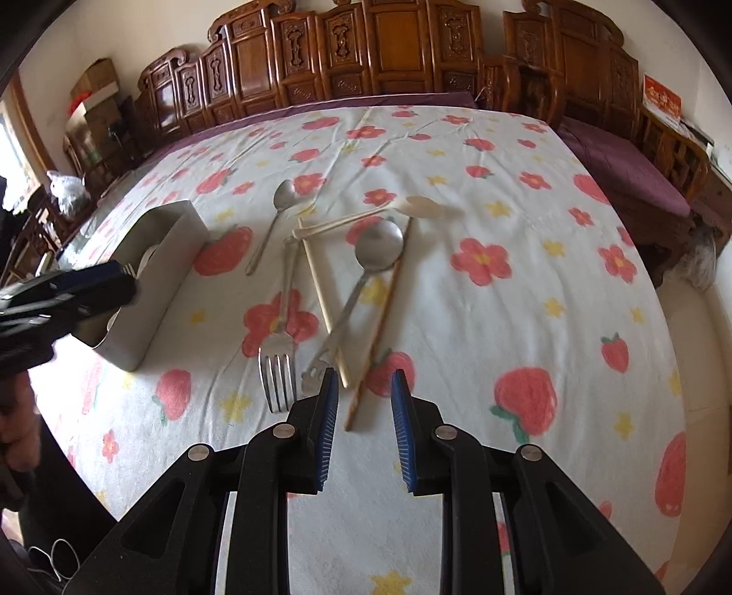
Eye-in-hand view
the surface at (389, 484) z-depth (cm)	14.5
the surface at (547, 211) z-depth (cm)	25.7
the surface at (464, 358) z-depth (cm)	18.3
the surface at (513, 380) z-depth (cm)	16.8
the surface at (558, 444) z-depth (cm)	13.7
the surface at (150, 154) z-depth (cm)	122.7
